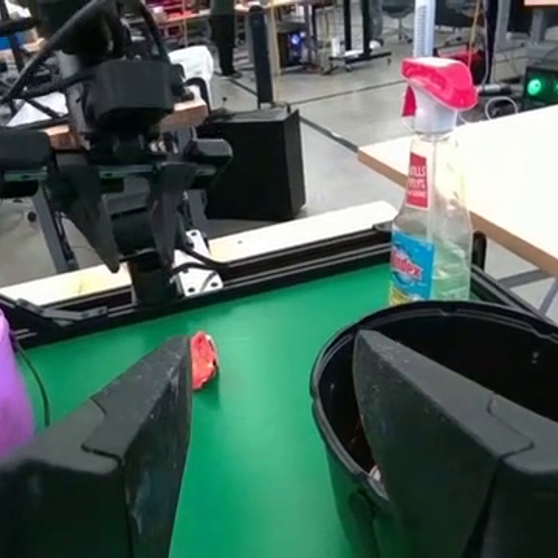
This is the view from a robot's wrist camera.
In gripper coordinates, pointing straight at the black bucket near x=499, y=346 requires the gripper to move down.
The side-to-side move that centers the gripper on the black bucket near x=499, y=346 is 7.2 inches to the right.
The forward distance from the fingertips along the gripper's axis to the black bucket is 8.5 inches.
